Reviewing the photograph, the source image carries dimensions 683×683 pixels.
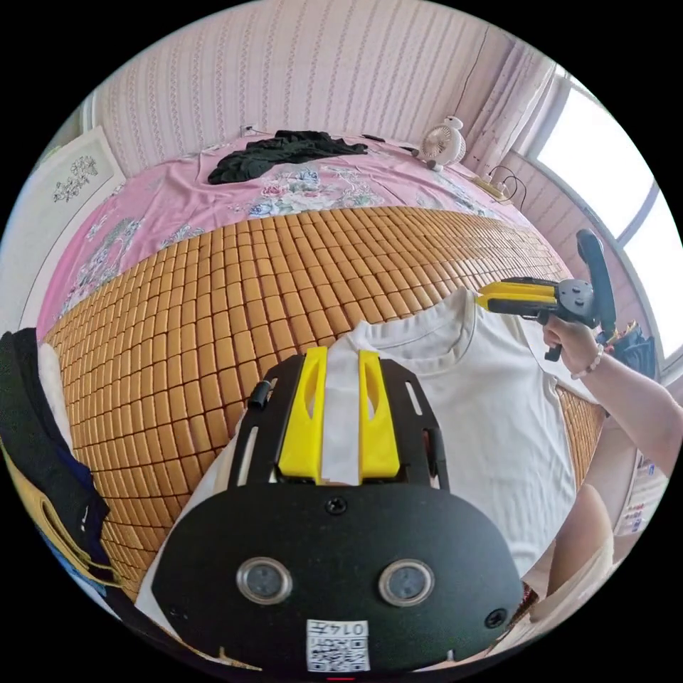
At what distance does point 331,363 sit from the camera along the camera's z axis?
0.737 feet

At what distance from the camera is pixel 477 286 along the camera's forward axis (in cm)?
36.4

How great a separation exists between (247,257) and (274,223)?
0.377 ft

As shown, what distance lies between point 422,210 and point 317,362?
586mm

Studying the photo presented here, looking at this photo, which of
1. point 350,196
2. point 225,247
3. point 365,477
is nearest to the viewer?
point 365,477

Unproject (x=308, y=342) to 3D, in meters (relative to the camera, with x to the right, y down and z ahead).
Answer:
(-0.045, -0.008, 0.255)

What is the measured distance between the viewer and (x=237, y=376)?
0.22 metres

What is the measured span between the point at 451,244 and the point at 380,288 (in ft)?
0.92

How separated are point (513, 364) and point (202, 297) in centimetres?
54.7

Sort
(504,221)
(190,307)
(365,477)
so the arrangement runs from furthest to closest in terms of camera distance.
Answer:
1. (504,221)
2. (190,307)
3. (365,477)

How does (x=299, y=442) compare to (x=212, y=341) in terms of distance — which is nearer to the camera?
(x=299, y=442)

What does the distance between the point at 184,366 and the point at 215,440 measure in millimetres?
106

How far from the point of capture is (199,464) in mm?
173

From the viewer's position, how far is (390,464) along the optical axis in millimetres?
61

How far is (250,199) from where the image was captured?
0.38 metres

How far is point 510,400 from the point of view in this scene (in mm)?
267

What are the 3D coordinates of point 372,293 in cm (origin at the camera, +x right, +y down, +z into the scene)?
(4.5, -8.7, 30.6)

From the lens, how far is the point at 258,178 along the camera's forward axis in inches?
17.03

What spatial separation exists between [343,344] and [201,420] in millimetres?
197

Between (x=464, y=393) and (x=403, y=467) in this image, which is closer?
(x=403, y=467)

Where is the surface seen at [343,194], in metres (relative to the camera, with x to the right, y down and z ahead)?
(0.001, -0.408, 0.441)

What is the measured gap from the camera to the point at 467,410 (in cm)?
24.9
